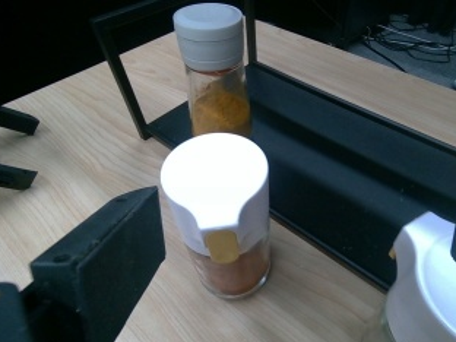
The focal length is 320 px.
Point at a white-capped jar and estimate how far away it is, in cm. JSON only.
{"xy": [208, 24], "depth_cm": 24.7}
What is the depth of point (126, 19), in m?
0.299
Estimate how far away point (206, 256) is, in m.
0.195
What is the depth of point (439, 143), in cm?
35.8
